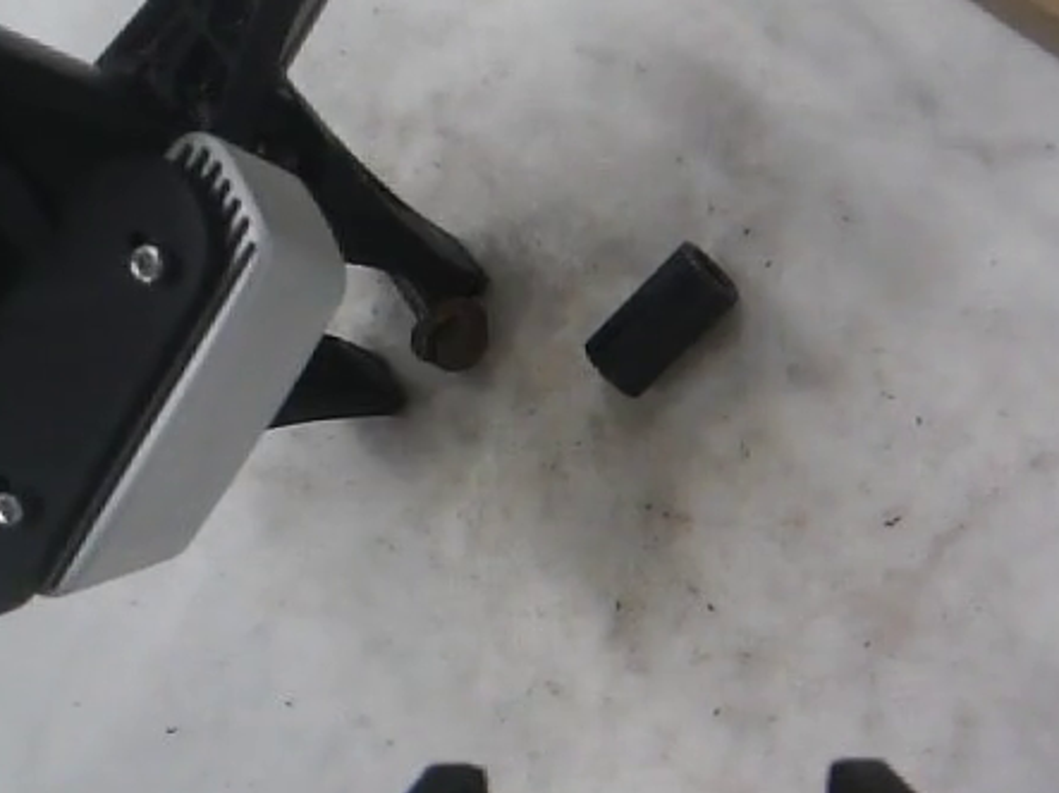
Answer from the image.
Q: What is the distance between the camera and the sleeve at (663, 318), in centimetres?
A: 26.2 cm or so.
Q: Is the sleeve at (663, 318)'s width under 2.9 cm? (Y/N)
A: Y
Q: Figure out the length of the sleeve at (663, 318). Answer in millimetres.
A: Approximately 36 mm.
